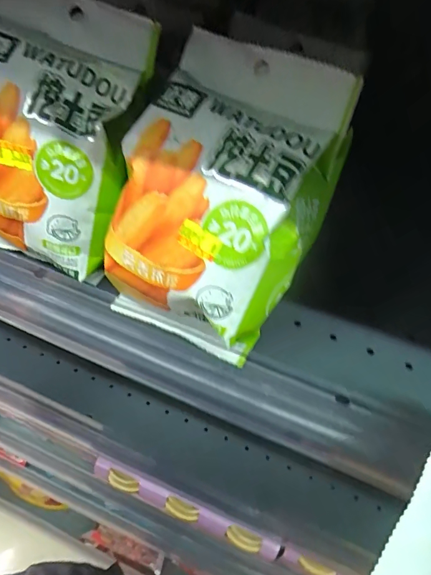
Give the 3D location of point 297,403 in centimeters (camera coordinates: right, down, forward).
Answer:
(5.0, 7.0, 24.1)

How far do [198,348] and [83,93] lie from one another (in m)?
0.158

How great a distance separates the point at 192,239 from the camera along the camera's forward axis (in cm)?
19.0

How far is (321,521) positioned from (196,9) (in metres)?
0.501

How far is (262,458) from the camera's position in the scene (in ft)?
1.451

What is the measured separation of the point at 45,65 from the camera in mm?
205

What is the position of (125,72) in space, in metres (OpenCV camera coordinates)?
(-0.049, -0.117, 0.215)

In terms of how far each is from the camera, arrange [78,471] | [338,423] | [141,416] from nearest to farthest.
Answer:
[338,423] < [141,416] < [78,471]

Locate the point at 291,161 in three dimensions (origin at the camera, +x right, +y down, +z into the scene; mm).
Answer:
(35, -57, 181)

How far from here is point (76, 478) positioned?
645 millimetres

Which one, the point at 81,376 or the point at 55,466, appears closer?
the point at 81,376

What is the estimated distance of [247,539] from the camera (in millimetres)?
482

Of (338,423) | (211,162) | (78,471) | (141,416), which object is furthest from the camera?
(78,471)

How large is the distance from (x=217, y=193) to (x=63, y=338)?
0.163 m

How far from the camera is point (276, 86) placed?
0.630 ft

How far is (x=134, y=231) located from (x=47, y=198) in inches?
2.34

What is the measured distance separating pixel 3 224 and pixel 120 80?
114mm

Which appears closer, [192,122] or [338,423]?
[192,122]

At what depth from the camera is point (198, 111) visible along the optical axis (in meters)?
0.191

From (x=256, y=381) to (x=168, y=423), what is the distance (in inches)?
9.83

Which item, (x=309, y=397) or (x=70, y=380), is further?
(x=70, y=380)

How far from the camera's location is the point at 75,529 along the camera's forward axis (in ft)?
3.375

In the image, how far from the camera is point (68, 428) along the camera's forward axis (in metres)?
0.459
